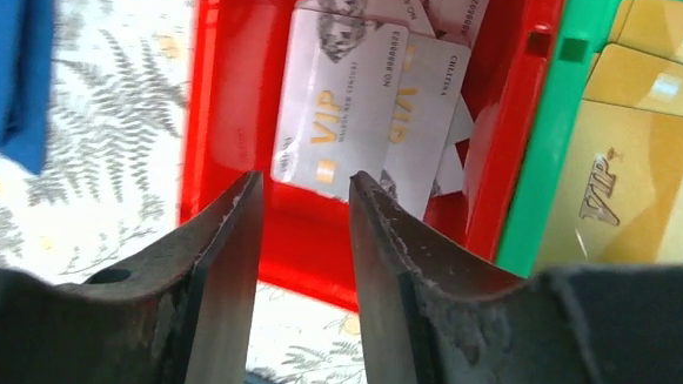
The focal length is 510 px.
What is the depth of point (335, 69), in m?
0.237
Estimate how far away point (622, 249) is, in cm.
21.7
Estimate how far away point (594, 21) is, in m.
0.142
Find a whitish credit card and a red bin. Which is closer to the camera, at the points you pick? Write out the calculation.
Whitish credit card: pixel (345, 49), depth ≈ 23.4 cm
Red bin: pixel (248, 2), depth ≈ 20.1 cm
Depths: 20.1 < 23.4
Closer: red bin
